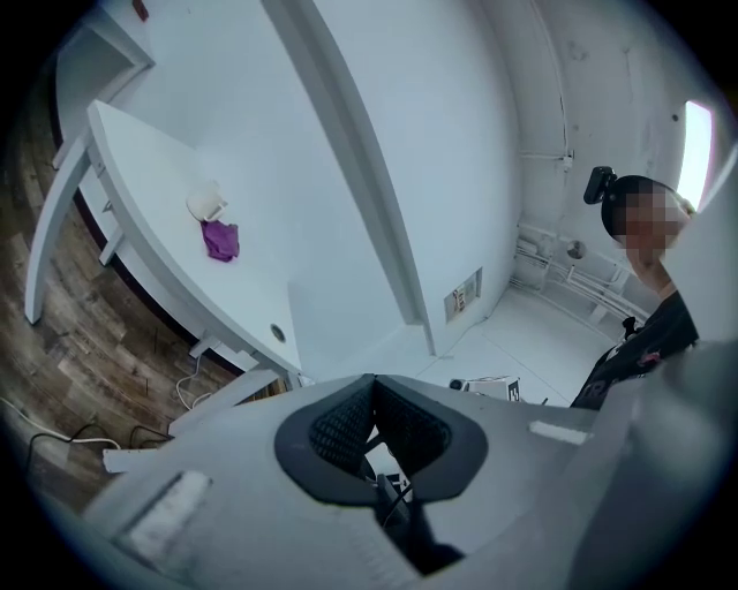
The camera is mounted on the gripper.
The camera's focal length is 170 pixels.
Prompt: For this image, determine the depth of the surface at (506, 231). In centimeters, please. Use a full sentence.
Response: In this image, the depth of the surface at (506, 231) is roughly 147.8 cm.

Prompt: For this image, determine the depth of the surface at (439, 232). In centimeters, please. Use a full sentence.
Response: In this image, the depth of the surface at (439, 232) is roughly 104.4 cm.

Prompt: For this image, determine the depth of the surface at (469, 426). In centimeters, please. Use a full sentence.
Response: In this image, the depth of the surface at (469, 426) is roughly 5.0 cm.

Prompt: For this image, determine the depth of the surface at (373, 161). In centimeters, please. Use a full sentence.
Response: In this image, the depth of the surface at (373, 161) is roughly 75.9 cm.

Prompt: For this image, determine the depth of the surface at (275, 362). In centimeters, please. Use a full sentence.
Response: In this image, the depth of the surface at (275, 362) is roughly 41.2 cm.

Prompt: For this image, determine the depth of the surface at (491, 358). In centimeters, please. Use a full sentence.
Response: In this image, the depth of the surface at (491, 358) is roughly 164.9 cm.

